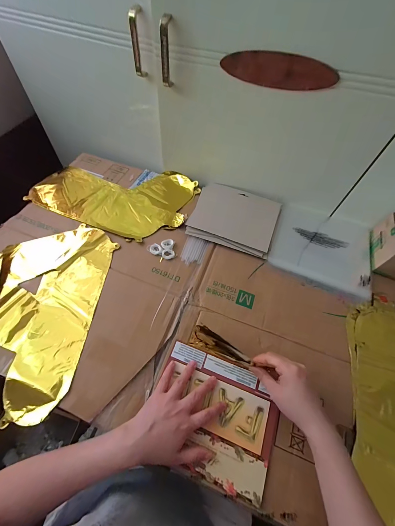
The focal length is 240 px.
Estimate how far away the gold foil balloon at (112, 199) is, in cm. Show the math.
Edge pixels: (24, 198), (184, 205)
Real size ~ 42.0 cm
Size in pixels = sqrt((184 - 24)**2 + (205 - 198)**2) = 160 px
Depth = focal length * real size / size in pixels = 240 * 42.0 / 160 = 63.0 cm
